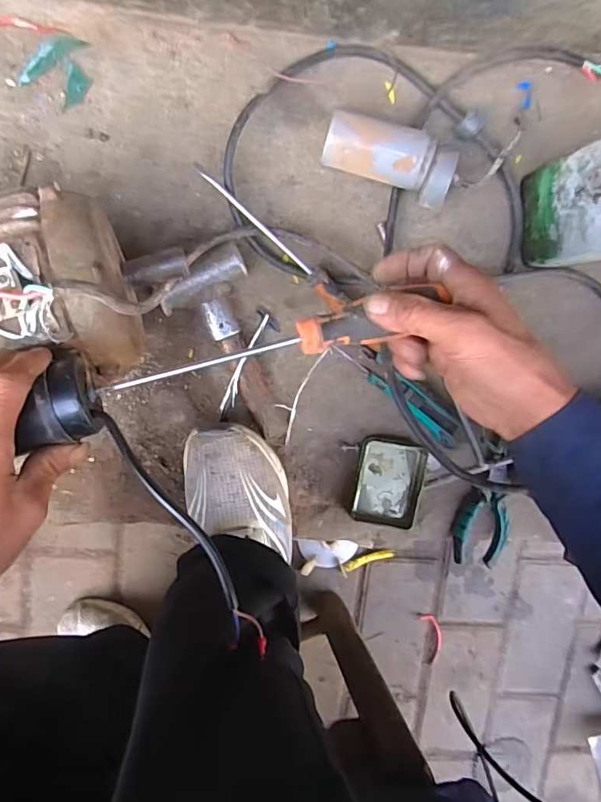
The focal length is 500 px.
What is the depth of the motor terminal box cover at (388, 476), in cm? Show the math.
Edge pixels: (396, 437), (381, 525)
Physical size ≈ 9.6 cm
Size in the image = √((396 − 381)² + (525 − 437)²) = 89 px
Distance = focal length × physical size / size in the image = 500 × 9.6 / 89 = 53.9 cm
